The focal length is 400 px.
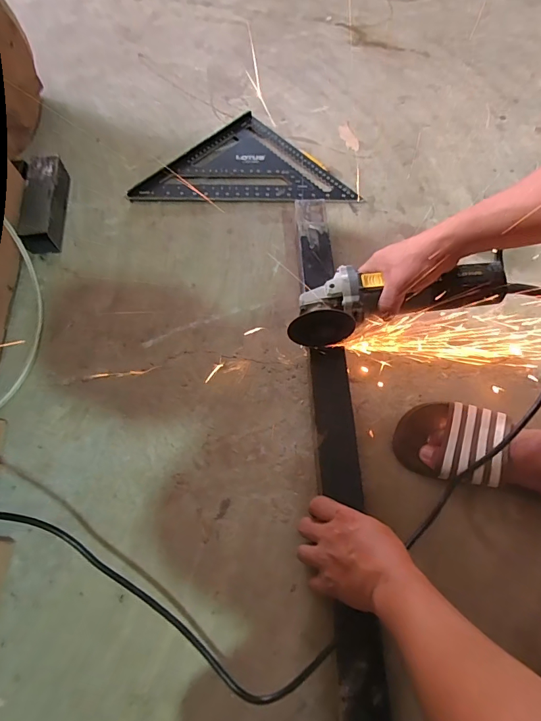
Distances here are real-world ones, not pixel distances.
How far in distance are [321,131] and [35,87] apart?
1.902ft

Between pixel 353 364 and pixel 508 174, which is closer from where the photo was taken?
pixel 353 364

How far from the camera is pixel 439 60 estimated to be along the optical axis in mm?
891

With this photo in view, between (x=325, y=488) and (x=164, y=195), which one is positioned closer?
(x=325, y=488)

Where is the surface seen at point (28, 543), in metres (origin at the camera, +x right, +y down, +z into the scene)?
(-0.310, 0.234, 0.509)

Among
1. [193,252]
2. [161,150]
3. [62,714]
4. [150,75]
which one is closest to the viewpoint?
[62,714]

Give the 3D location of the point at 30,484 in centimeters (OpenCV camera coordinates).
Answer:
(-32.5, 16.8, 53.7)

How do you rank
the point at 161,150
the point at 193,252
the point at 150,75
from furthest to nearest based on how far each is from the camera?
1. the point at 150,75
2. the point at 161,150
3. the point at 193,252

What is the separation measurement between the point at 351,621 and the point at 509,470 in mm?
254

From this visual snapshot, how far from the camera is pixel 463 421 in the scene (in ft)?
1.776

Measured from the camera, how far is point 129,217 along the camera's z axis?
0.724m

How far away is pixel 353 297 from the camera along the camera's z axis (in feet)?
1.641

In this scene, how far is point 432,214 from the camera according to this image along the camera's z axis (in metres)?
0.705

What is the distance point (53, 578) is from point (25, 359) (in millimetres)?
320

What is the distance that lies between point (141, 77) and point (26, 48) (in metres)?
0.218

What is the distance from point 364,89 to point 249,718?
108.5 cm

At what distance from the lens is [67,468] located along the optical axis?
542 millimetres

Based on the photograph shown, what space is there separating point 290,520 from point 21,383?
1.473 feet

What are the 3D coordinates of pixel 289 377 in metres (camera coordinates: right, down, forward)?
(0.028, 0.025, 0.600)

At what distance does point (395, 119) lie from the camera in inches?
31.86

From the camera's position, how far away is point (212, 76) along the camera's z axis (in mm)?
892

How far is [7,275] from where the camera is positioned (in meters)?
0.624

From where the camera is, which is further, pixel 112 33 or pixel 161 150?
pixel 112 33
